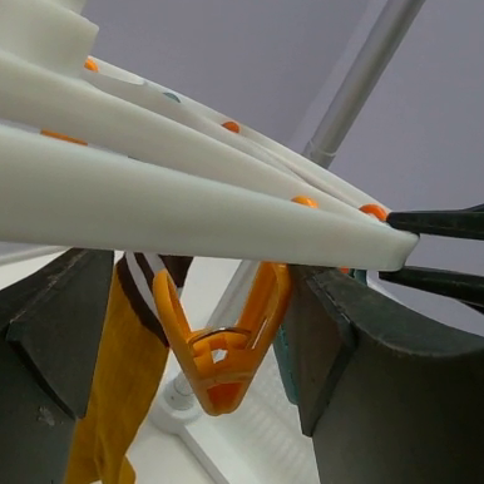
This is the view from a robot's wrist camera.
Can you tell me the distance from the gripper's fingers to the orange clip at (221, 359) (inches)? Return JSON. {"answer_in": 1.4}
